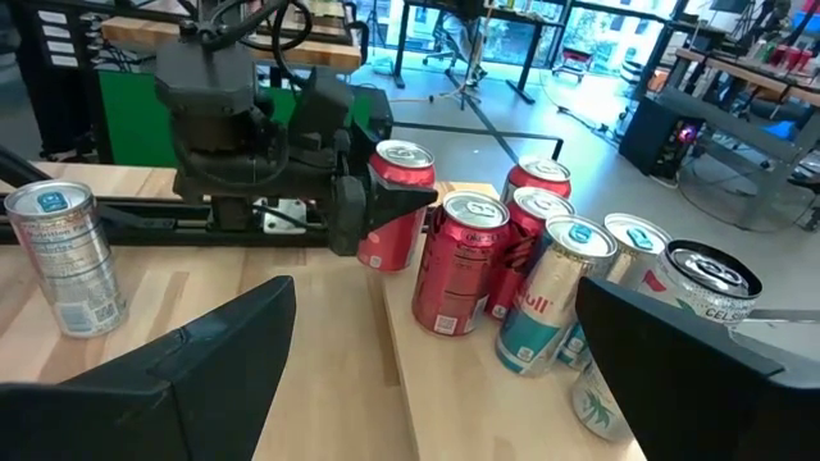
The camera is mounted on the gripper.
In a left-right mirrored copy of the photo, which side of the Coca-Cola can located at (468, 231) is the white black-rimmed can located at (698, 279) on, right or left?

left

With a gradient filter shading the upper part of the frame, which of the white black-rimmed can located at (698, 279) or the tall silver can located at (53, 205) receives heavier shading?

the tall silver can

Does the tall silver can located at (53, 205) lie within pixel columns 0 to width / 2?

yes

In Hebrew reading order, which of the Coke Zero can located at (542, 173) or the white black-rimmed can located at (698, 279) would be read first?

the white black-rimmed can

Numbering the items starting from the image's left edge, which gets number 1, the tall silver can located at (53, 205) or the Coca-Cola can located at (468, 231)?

the tall silver can

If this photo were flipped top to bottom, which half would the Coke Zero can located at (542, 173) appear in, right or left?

right

